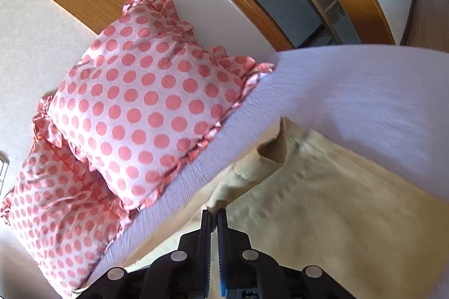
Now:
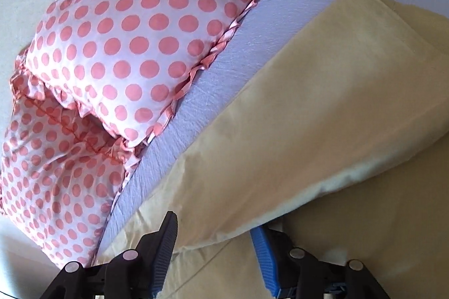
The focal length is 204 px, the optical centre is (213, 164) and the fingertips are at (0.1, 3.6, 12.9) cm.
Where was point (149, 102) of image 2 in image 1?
[143, 182]
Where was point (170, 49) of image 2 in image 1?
[163, 144]
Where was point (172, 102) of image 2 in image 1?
[161, 185]
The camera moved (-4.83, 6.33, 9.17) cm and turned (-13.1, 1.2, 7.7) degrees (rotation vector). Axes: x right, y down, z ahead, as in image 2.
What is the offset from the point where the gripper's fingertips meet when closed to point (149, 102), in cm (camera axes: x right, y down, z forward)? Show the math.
In image 1: (143, 182)
Lens distortion: too large to triangulate
Estimated depth ≈ 30.0 cm
Right of the camera ≈ -10.1 cm
Down from the camera ≈ -9.8 cm
From the fingertips = (right, down, depth) − fingertips = (-10.1, -9.8, 30.0) − (0.1, 3.6, 12.9) = (-10.2, -13.4, 17.1) cm
Between the fingers? no
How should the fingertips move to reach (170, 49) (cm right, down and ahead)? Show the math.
In image 1: (163, 144)
Lens distortion: too large to triangulate
Estimated depth ≈ 26.2 cm
Right of the camera ≈ -6.4 cm
Down from the camera ≈ -17.1 cm
From the fingertips = (right, down, depth) − fingertips = (-6.4, -17.1, 26.2) − (0.1, 3.6, 12.9) = (-6.5, -20.7, 13.3) cm
Between the fingers? no
